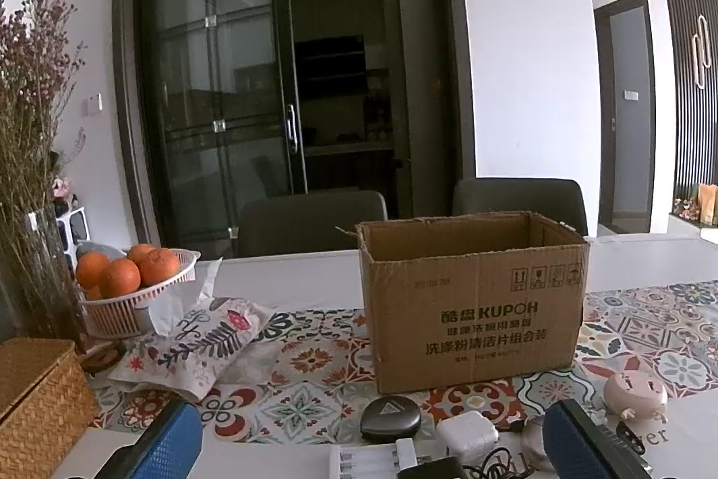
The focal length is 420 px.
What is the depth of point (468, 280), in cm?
38.1
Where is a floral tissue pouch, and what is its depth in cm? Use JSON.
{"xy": [201, 345], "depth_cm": 45.4}
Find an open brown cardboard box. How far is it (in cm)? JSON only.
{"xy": [474, 312], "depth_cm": 39.6}
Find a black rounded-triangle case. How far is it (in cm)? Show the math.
Location: (391, 418)
Edge pixels: (360, 419), (421, 419)
Size in pixels = 421 - 360 = 61 px
Real size ≈ 5.6 cm
Distance = focal length · real size / size in pixels = 420 · 5.6 / 61 = 38.6 cm
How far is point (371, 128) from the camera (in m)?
2.078
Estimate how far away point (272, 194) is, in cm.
181.3
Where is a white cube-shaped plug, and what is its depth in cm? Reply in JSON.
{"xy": [466, 435], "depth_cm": 32.8}
